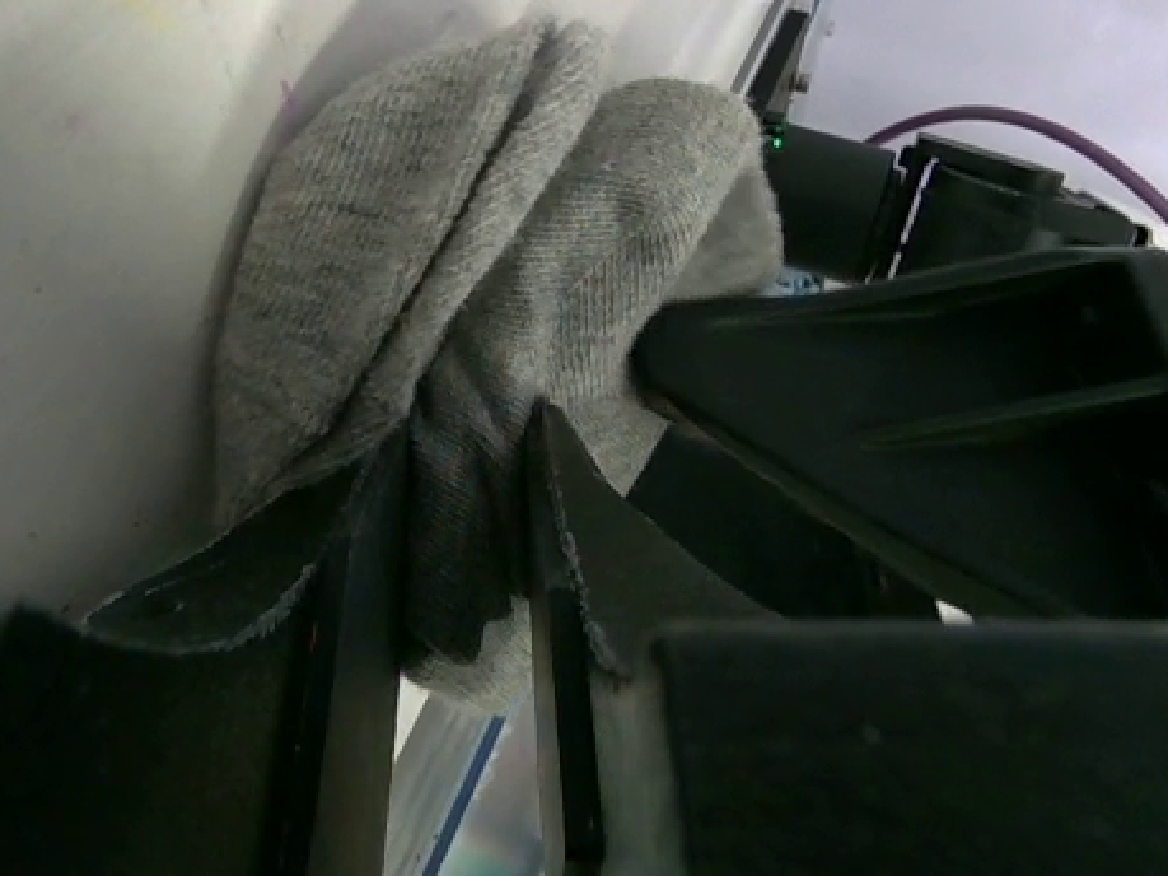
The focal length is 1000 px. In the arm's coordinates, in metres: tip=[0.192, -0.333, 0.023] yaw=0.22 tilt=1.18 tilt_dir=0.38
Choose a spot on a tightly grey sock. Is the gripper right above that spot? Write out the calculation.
Tightly grey sock: pixel (472, 233)
Where the gripper would land: (470, 420)
Offset right in the picture ≈ -0.006 m
Offset up in the picture ≈ 0.041 m
Picture right, in the arm's axes = (cos(yaw), sin(yaw)) = (cos(0.22), sin(0.22)) = (0.976, 0.218)
Picture up, in the arm's axes = (-sin(yaw), cos(yaw)) = (-0.218, 0.976)
Move = offset right * picture right + offset up * picture up = -0.006 * (0.976, 0.218) + 0.041 * (-0.218, 0.976) = (-0.015, 0.039) m
Goal = tip + move = (0.192, -0.333) + (-0.015, 0.039) = (0.177, -0.294) m
Distance to move = sqrt((-0.015)^2 + 0.039^2) = 0.042 m
Lined up (within 0.02 m)? 0.042 >= 0.02, so no
